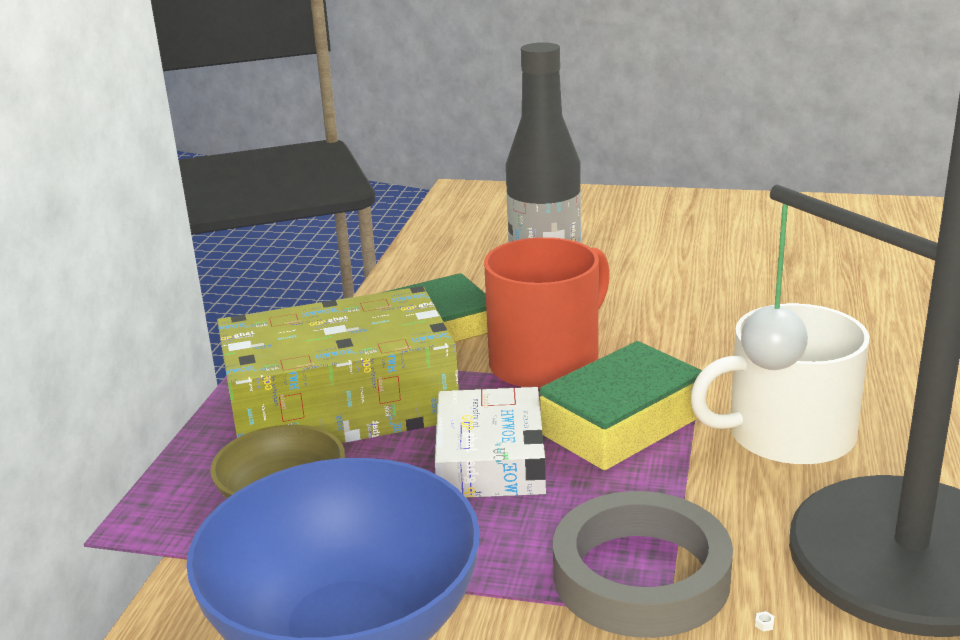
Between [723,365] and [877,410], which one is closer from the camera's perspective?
[723,365]

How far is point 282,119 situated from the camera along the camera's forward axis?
154.00 inches

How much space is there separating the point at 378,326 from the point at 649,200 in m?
0.47

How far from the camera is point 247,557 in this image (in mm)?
670

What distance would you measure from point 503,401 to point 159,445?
2.312ft

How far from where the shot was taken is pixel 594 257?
874mm

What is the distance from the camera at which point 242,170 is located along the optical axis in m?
2.60

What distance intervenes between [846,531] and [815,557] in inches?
1.31

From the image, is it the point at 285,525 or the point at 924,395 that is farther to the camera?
the point at 285,525

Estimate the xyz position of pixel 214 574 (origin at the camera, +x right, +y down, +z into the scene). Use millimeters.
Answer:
(-148, 142, 643)

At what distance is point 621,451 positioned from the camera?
77.8 cm

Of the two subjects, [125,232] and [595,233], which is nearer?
[595,233]

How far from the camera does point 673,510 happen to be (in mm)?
695

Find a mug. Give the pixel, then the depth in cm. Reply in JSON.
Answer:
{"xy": [543, 314], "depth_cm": 84.7}

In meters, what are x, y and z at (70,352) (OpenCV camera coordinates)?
(-0.419, 0.033, 1.182)

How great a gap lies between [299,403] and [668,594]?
29.8 centimetres

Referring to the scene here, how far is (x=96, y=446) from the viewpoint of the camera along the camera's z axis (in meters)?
1.24

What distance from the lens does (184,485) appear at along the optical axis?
0.78 m

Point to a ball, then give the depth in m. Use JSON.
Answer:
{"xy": [774, 337], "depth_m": 0.690}
